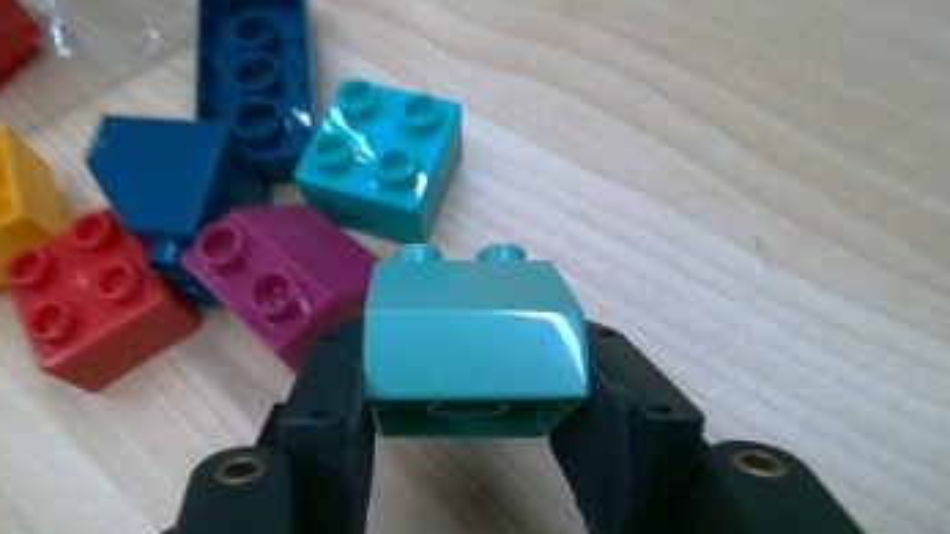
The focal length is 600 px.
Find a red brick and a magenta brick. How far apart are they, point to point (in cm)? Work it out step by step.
Red brick: pixel (94, 294), depth ≈ 13.3 cm
Magenta brick: pixel (275, 275), depth ≈ 11.4 cm
Difference across the image ≈ 4.5 cm
Depth difference = 13.3 − 11.4 = 1.9 cm
Straight-line distance = √(difference across the image² + depth difference²) = √(4.5² + 1.9²) = 4.9 cm
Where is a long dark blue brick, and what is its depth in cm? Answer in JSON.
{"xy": [253, 69], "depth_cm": 16.5}
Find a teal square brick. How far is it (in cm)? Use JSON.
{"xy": [381, 157], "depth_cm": 13.4}
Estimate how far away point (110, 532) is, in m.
0.131
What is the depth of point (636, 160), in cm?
15.4
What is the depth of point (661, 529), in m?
0.075
